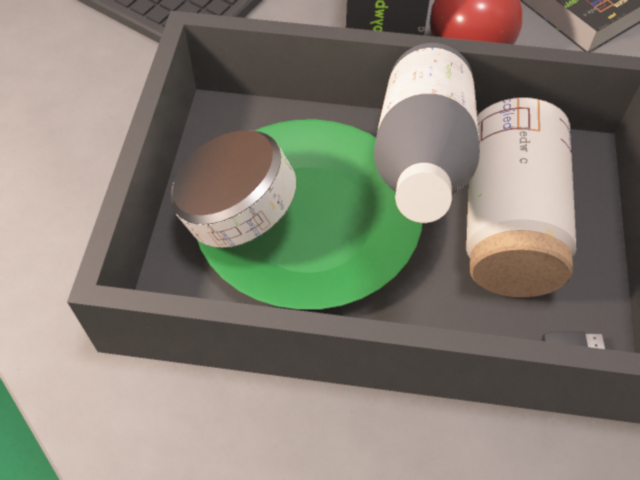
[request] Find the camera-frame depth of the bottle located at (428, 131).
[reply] ~42.9 cm
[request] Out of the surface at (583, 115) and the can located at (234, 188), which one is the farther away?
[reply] The surface at (583, 115)
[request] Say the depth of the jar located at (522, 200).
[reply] ~49.2 cm
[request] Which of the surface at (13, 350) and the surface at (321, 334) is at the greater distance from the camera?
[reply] The surface at (13, 350)
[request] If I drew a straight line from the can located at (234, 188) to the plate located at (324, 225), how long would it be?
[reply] ~9.3 cm
